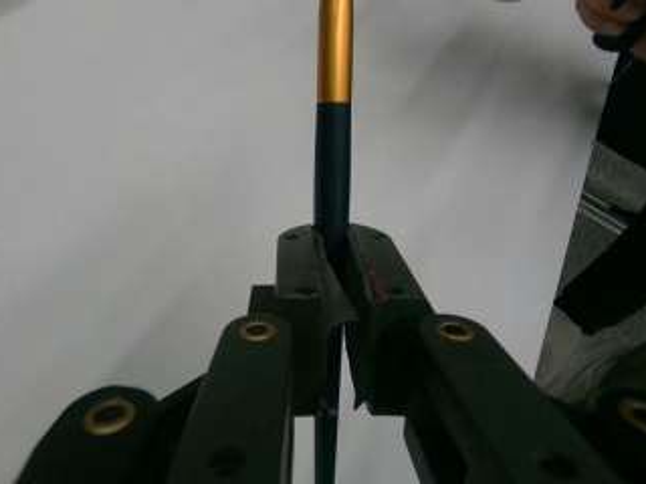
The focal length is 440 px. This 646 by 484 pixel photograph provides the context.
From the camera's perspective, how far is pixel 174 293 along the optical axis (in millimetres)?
177

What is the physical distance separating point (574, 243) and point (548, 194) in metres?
0.955

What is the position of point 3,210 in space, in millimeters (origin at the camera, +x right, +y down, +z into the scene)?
(-133, -13, 171)

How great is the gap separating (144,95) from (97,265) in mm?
96

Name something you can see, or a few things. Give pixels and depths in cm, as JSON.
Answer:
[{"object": "shaft", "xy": [334, 164], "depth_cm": 8.8}]

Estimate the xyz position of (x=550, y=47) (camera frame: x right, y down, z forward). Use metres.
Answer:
(0.171, -0.148, 0.346)

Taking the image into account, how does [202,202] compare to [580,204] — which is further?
[580,204]

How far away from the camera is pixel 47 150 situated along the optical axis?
18.9 centimetres

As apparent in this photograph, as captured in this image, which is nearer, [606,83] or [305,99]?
[305,99]

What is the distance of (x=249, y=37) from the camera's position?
0.850 feet

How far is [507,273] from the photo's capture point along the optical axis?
233 mm

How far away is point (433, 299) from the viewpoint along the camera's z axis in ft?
0.695

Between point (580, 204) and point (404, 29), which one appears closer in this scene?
point (404, 29)

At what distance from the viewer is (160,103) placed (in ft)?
0.717

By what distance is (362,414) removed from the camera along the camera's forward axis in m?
0.176

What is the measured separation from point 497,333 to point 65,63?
0.253 m

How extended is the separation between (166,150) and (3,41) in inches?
4.10

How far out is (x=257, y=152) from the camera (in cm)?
22.2
